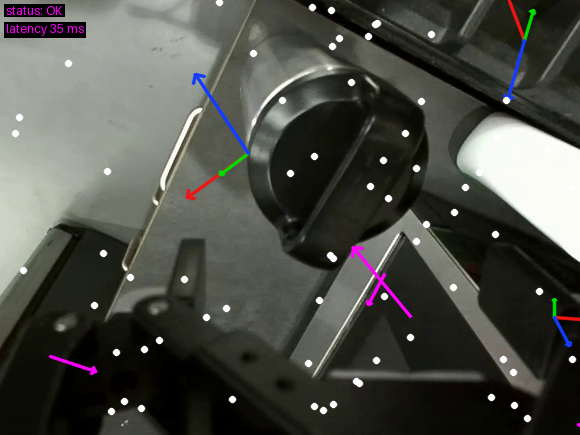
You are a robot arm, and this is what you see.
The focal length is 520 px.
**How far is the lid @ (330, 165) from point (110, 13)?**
Measured point to point, the lid @ (330, 165) and point (110, 13) are 118.2 cm apart.

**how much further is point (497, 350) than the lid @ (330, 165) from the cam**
The additional distance from the camera to point (497, 350), beyond the lid @ (330, 165), is 5.1 cm.

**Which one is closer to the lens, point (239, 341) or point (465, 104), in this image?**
In this photo, of point (239, 341) and point (465, 104), the one closer to the camera is point (239, 341).

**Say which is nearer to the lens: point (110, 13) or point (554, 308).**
Of point (110, 13) and point (554, 308), the lower depth value goes to point (554, 308).

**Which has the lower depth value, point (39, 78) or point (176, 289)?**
Comparing how far point (39, 78) and point (176, 289) are from the camera, the nearer is point (176, 289).

